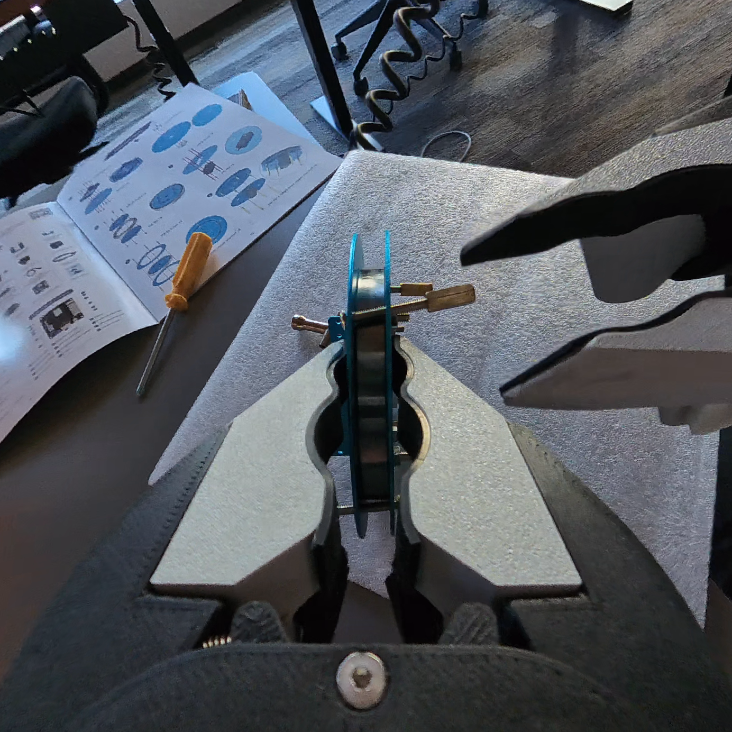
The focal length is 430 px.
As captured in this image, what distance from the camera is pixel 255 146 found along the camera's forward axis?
428 mm

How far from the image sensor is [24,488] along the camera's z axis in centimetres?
29.6

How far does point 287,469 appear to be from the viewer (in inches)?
3.31

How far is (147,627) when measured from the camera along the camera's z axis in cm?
5.8

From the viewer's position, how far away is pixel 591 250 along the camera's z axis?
150 mm

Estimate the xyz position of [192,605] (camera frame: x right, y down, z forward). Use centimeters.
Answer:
(-2.5, 3.5, 6.1)

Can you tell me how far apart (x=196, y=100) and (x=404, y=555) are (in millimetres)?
574

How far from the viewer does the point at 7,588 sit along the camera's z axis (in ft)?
0.85

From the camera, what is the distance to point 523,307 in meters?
0.25

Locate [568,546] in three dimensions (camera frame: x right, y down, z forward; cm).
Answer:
(3.3, 3.0, 6.8)

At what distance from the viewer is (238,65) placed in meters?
2.37

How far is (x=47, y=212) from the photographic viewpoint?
1.557 feet

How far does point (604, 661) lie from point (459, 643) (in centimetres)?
1.9

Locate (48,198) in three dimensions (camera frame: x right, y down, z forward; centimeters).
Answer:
(-36.9, -19.5, 51.6)
